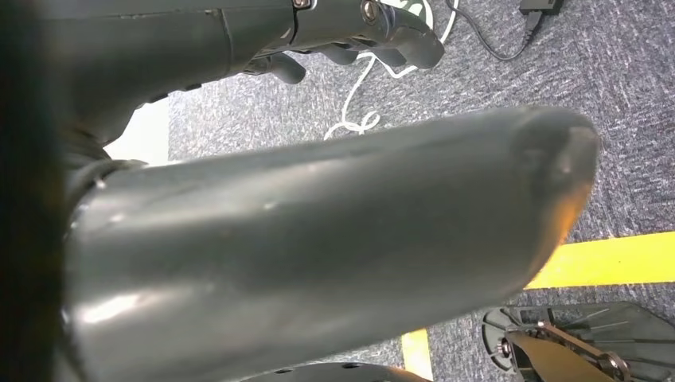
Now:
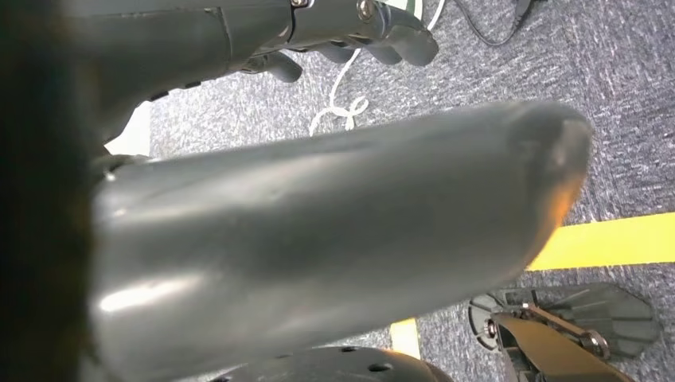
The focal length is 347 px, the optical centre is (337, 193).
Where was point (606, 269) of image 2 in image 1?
[626, 287]
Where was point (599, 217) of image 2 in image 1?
[618, 233]
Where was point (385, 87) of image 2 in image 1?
[397, 102]
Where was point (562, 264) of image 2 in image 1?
[579, 281]
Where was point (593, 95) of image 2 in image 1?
[607, 108]
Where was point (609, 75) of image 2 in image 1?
[623, 87]
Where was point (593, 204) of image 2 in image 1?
[610, 219]
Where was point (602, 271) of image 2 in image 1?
[623, 290]
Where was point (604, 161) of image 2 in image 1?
[621, 175]
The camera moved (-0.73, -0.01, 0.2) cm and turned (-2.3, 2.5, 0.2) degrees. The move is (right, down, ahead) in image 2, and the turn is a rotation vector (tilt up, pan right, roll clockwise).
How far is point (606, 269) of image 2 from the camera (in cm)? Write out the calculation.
Match in image 1: (626, 287)
Lens distortion: small
Corrected for the turn = (626, 287) rotated by (2.3, -2.5, -0.2) degrees = (599, 268)
Disparity in x = 599 - 606 = -7 px, too small to triangulate
Estimated depth ≈ 40.6 cm
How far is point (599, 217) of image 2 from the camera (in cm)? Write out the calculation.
Match in image 1: (618, 233)
Lens distortion: small
Corrected for the turn = (618, 233) rotated by (2.3, -2.5, -0.2) degrees = (593, 217)
Disparity in x = 593 - 599 = -6 px, too small to triangulate
Estimated depth ≈ 41.8 cm
